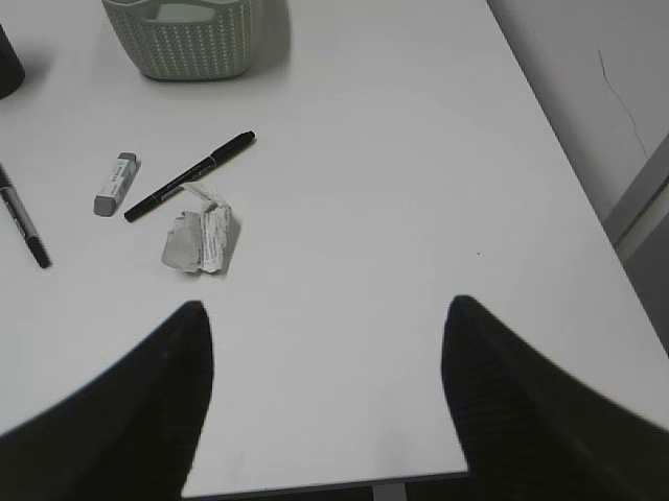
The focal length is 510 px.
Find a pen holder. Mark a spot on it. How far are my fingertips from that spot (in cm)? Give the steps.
Where the fingertips would meet: pixel (331, 339), depth ≈ 12.1 cm
Pen holder: pixel (175, 39), depth ≈ 47.9 cm
Ahead = object depth - fingertip depth = 47.9 - 12.1 = 35.8 cm
Right of the fingertips ≈ -14.8 cm
Down from the fingertips ≈ -20.4 cm
Straight-line distance = √(ahead² + right² + down²) = √(35.8² + (-14.8)² + (-20.4)²) = 43.8 cm
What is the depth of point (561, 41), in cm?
54.6
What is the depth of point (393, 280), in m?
0.390
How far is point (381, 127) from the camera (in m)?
0.495
